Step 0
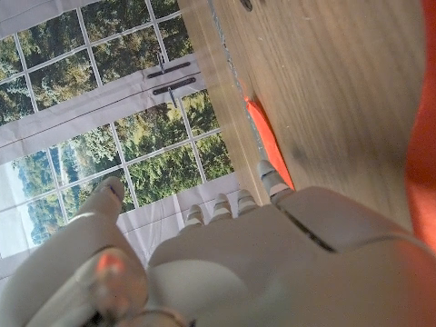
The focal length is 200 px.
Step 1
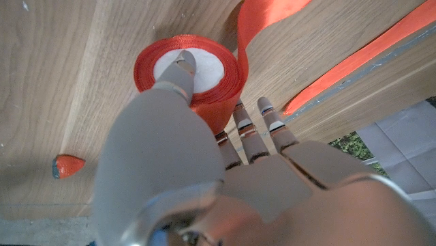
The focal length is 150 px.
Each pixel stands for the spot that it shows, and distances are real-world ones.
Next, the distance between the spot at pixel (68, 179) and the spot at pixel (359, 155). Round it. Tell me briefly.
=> Approximately 81 centimetres.
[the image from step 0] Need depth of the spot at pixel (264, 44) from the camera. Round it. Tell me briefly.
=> Somewhere near 20 centimetres.
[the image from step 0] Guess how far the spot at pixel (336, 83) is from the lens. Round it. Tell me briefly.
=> About 14 centimetres from the camera.
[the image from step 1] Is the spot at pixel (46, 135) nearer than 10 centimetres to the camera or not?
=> no
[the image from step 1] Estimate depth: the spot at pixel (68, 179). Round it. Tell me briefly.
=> It's about 41 centimetres away.
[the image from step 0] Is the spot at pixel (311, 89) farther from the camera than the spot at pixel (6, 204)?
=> no
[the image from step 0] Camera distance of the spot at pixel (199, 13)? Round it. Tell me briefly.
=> That's 39 centimetres.
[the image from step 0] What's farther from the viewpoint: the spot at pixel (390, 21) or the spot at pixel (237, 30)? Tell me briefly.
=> The spot at pixel (237, 30) is the farther one.
